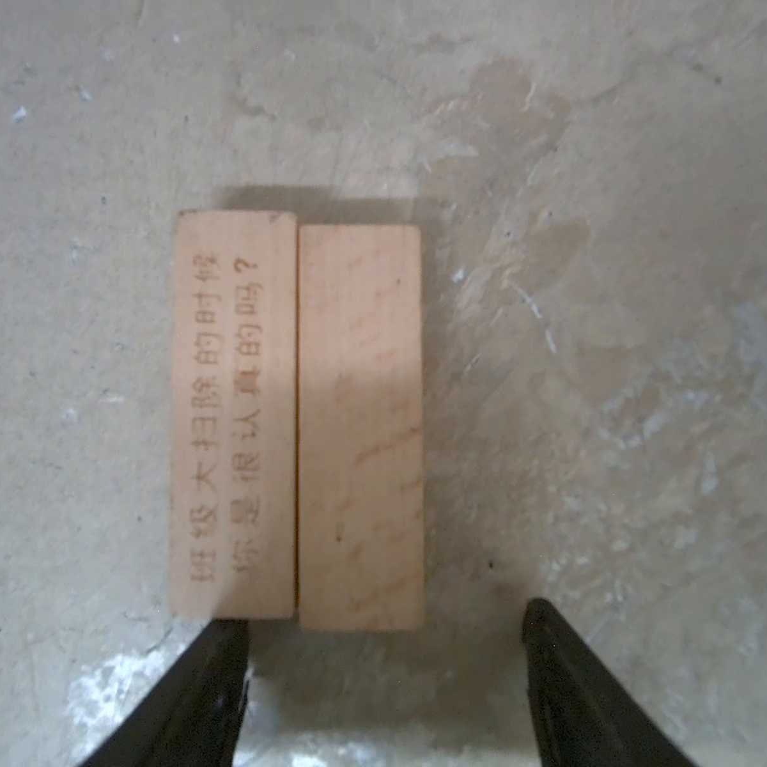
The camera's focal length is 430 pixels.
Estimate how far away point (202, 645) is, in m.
0.080
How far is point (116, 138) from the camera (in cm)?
10.0
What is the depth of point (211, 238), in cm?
8.6
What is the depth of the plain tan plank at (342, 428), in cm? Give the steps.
True span ≈ 2.5 cm
Edges: (298, 428), (422, 428)
Apparent span = 422 - 298 = 124 px
Depth = focal length · true span / apparent span = 430 · 2.5 / 124 = 8.7 cm
